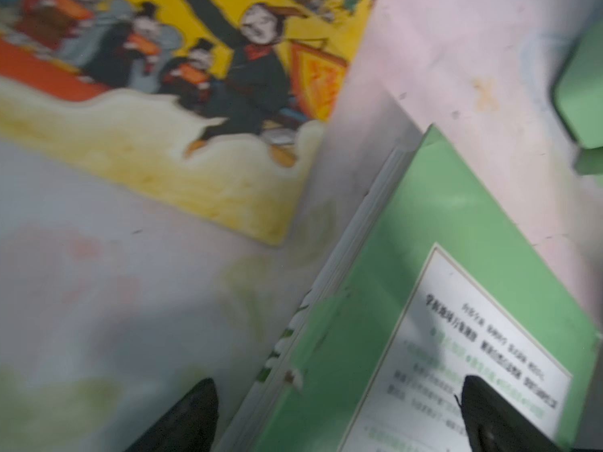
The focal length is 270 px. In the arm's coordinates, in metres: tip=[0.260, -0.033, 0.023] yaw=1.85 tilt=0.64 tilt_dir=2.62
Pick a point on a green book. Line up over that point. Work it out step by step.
Green book: pixel (443, 228)
Spot straight below the gripper: (336, 390)
Offset right in the image ≈ 0.042 m
Offset up in the image ≈ 0.052 m
Image right, in the arm's axes = (cos(yaw), sin(yaw)) = (cos(1.85), sin(1.85)) = (-0.276, 0.961)
Image up, in the arm's axes = (-sin(yaw), cos(yaw)) = (-0.961, -0.276)
Move = offset right · image right + offset up · image up = 0.042 · (-0.276, 0.961) + 0.052 · (-0.961, -0.276) = (-0.062, 0.026) m
Target = tip + move = (0.260, -0.033) + (-0.062, 0.026) = (0.198, -0.007) m
Distance to move = √((-0.062)² + 0.026²) = 0.067 m
Lined up to begin with (within 0.02 m)? 0.067 ≥ 0.02, so no
